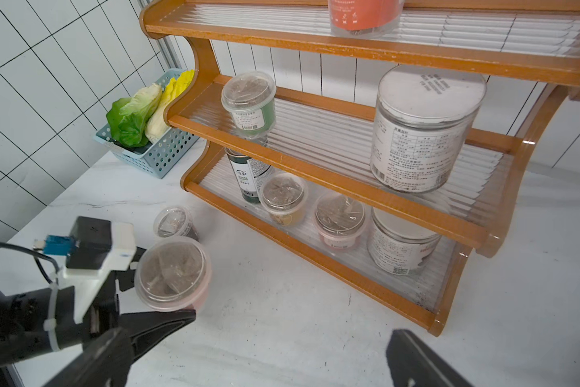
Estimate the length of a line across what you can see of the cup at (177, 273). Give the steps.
True span ≈ 7.9 cm
Opposite edges: (135, 273), (211, 273)
Span in pixels = 211 - 135 = 76 px
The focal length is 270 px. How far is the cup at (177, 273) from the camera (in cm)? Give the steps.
Distance = focal length × true span / span in pixels = 270 × 7.9 / 76 = 28.1 cm
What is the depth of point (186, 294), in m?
0.28
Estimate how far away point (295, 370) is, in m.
0.36
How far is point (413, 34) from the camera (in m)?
0.24
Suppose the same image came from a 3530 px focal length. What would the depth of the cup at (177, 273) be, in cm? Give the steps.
Distance = focal length × true span / span in pixels = 3530 × 7.9 / 76 = 366.9 cm
